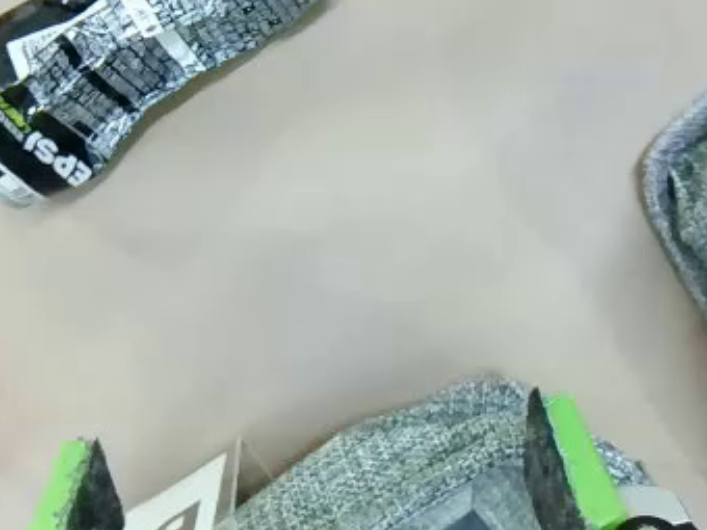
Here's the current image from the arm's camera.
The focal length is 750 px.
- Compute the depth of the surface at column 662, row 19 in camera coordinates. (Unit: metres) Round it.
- It's 0.24 metres away.
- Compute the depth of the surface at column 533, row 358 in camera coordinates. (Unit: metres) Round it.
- It's 0.24 metres away.
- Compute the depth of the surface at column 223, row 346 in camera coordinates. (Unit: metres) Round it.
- It's 0.24 metres away.
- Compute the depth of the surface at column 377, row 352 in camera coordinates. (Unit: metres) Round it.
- It's 0.24 metres away.
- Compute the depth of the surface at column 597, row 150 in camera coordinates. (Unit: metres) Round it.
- It's 0.24 metres away.
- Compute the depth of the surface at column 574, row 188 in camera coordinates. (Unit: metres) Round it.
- It's 0.24 metres away.
